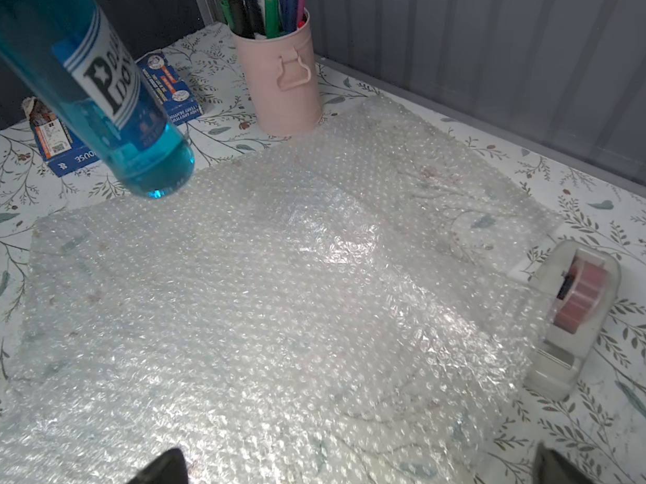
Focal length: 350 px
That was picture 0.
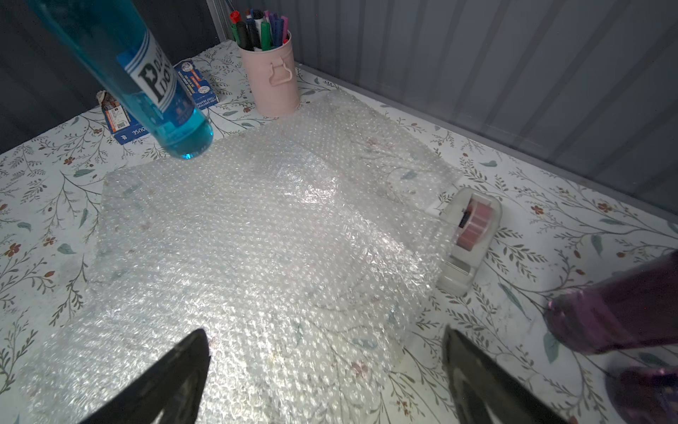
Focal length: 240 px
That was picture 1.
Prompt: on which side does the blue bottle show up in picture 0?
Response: Left

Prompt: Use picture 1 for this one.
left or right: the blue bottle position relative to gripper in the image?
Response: Left

